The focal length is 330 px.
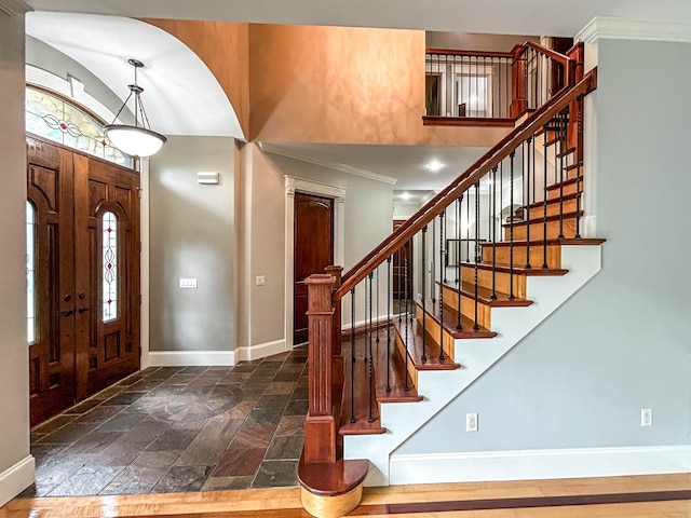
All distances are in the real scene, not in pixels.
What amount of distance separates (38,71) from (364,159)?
3496 mm

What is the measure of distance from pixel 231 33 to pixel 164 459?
395 cm

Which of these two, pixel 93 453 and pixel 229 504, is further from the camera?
pixel 93 453

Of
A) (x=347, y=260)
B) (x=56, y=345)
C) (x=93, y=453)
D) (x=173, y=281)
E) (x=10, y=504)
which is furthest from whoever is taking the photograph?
(x=347, y=260)

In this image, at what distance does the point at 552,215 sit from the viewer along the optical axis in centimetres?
260

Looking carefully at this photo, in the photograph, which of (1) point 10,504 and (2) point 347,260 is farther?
(2) point 347,260

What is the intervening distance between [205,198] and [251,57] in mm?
1803

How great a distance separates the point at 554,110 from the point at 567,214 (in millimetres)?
687

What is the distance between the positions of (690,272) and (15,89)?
4250 millimetres

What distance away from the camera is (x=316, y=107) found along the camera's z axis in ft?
13.4

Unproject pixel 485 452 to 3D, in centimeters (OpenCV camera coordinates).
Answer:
(87, 120, 202)

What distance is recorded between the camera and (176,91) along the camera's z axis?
10.7ft

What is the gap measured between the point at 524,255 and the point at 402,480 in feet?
5.85

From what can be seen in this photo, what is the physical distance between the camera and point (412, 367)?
6.88 feet

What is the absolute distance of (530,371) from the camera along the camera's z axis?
2033 mm

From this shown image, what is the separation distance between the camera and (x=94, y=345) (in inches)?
125

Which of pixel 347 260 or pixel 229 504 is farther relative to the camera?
pixel 347 260

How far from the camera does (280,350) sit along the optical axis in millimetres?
4410

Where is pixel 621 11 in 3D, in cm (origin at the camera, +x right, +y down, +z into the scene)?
(163, -146, 192)

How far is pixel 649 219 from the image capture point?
205cm

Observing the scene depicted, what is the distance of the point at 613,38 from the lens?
2.02 metres

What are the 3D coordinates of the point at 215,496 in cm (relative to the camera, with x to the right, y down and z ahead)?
(-74, 135, 185)

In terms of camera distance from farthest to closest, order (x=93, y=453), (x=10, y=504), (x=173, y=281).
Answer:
(x=173, y=281) > (x=93, y=453) > (x=10, y=504)
